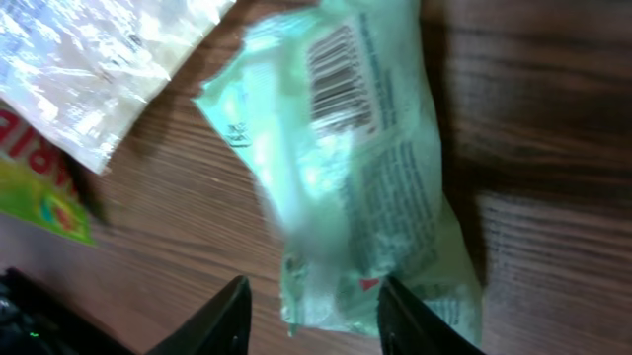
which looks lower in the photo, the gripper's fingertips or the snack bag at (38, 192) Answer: the gripper's fingertips
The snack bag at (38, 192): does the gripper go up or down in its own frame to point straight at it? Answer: down
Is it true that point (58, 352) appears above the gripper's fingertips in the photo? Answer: no
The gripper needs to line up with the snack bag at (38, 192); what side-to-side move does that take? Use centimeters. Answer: left by 17.7 cm
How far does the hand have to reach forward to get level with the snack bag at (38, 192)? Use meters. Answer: 0.107 m
